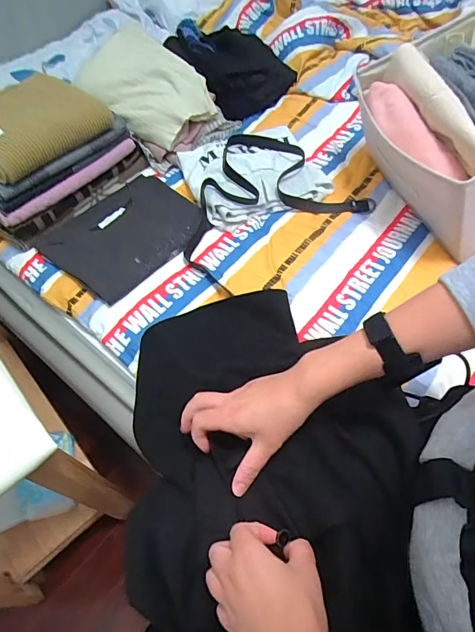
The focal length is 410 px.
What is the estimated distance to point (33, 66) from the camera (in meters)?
1.131

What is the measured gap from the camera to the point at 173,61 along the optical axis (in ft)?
3.032

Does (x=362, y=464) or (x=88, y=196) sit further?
(x=88, y=196)

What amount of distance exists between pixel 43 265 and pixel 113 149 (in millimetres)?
286

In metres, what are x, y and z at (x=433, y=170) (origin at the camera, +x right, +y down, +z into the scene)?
(0.290, -0.215, 0.611)

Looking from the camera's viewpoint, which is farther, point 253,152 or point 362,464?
point 253,152

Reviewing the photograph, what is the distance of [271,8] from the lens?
1.171 m

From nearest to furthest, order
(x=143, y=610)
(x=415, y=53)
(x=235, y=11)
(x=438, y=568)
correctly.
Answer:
1. (x=438, y=568)
2. (x=143, y=610)
3. (x=415, y=53)
4. (x=235, y=11)

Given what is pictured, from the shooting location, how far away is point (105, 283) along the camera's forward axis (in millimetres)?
730

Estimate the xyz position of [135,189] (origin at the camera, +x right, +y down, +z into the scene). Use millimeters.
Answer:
(-217, -271, 878)

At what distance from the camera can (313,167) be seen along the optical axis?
0.892m

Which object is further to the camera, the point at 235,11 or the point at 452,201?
the point at 235,11

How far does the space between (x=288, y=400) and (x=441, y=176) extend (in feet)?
1.344

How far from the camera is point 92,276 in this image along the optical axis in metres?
0.738

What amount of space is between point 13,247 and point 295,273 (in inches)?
21.61

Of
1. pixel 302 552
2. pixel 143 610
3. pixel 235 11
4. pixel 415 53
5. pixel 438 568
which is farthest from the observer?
pixel 235 11

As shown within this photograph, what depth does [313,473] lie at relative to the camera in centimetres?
44.5

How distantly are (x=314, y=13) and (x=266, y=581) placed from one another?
4.037ft

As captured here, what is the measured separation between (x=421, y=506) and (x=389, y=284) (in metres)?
0.427

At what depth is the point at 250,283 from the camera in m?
0.745

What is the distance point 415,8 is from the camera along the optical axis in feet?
3.609

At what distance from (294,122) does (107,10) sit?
0.768 meters

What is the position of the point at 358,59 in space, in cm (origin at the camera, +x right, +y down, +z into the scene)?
(29.6, -62.6, 100.6)
